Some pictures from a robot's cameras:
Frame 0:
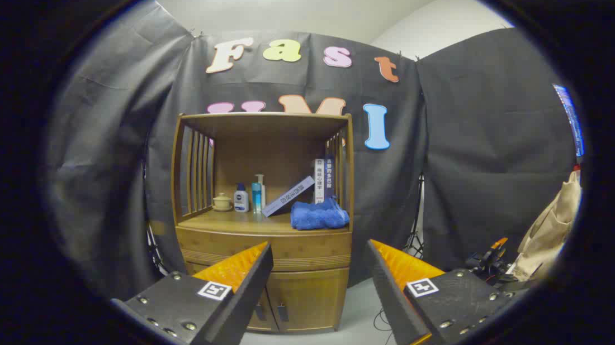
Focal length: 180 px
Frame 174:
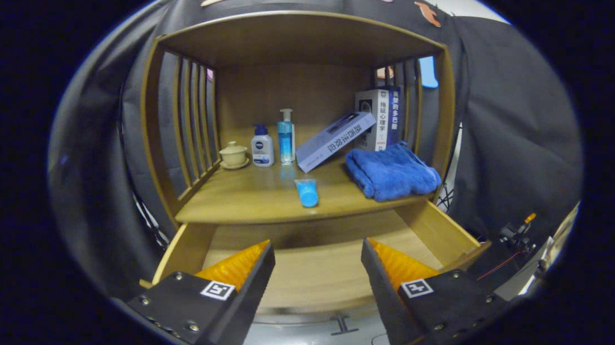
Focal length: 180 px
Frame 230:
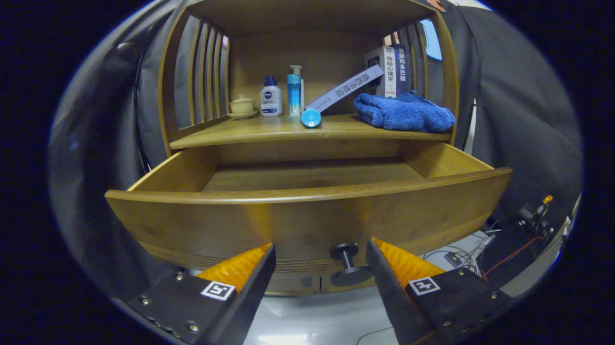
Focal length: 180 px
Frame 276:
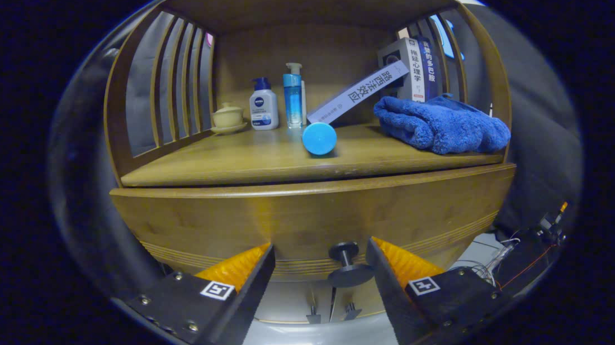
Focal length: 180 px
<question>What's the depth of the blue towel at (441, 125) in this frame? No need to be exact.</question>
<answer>About 142 millimetres.</answer>
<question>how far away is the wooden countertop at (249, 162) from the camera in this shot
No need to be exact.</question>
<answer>Somewhere near 160 millimetres.</answer>
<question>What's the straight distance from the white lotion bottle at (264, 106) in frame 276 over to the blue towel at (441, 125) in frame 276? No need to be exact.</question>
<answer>Roughly 336 millimetres in a straight line.</answer>
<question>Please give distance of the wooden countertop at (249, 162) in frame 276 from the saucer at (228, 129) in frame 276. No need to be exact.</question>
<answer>Close to 261 millimetres.</answer>
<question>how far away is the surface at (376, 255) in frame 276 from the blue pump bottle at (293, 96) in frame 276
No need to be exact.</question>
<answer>Roughly 380 millimetres in a straight line.</answer>
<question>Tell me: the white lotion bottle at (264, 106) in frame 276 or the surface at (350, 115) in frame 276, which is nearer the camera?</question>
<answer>Pretty sure it's the white lotion bottle at (264, 106) in frame 276.</answer>
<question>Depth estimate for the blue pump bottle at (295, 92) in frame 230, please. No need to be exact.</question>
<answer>Depth: 487 millimetres.</answer>
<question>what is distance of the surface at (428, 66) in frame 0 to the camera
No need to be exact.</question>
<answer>Around 925 millimetres.</answer>
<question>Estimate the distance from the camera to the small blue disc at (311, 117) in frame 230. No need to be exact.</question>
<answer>271 millimetres from the camera.</answer>
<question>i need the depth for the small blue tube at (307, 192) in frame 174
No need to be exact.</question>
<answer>The small blue tube at (307, 192) in frame 174 sits about 301 millimetres away.</answer>
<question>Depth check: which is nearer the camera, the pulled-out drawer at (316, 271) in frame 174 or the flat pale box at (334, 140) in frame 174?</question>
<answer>That would be the pulled-out drawer.</answer>
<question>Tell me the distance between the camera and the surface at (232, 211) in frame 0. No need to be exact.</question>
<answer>Its depth is about 727 millimetres.</answer>
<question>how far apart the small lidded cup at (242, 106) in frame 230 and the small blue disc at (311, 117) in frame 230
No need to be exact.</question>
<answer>297 millimetres</answer>
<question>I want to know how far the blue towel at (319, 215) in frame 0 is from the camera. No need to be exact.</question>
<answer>Close to 497 millimetres.</answer>
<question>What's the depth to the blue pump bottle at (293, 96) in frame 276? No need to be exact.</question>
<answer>374 millimetres.</answer>
